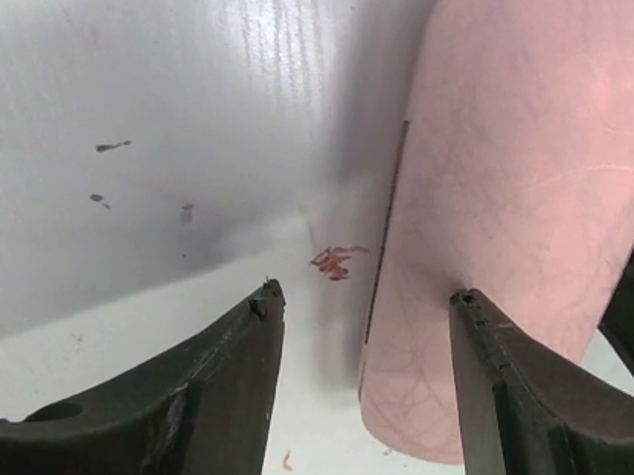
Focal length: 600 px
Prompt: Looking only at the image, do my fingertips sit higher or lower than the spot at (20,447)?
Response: Higher.

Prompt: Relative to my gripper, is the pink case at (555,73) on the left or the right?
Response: Right.

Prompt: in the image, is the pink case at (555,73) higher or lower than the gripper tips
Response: Higher.

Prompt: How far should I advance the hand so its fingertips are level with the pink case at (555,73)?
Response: 2.4 centimetres.

